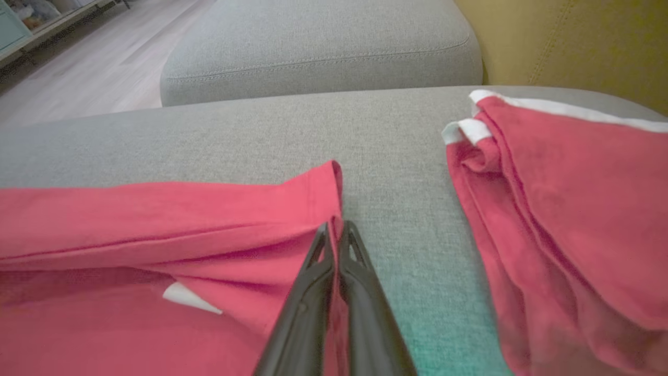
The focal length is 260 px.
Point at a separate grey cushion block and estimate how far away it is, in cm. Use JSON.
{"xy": [323, 46], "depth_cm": 37.6}
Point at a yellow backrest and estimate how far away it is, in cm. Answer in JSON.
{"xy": [573, 42], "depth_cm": 27.7}
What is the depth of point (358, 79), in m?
0.38
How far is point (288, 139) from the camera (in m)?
0.20
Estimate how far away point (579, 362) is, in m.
0.09
